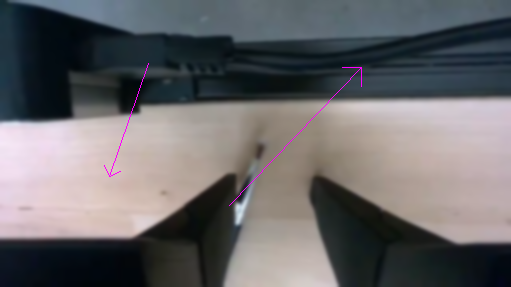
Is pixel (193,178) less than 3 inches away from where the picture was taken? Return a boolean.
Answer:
false
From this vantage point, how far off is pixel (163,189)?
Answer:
4.4 inches
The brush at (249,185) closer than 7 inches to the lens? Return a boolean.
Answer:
true
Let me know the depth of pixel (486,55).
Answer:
3.4 inches
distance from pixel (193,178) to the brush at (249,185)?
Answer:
1.0 inches
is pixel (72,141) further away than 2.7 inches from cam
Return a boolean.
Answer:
true
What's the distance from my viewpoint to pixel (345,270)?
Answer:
3.1 inches
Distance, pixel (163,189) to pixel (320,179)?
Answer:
2.6 inches
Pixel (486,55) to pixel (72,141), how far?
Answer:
6.3 inches
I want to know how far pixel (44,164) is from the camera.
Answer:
4.5 inches
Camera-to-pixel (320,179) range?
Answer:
4.0 inches
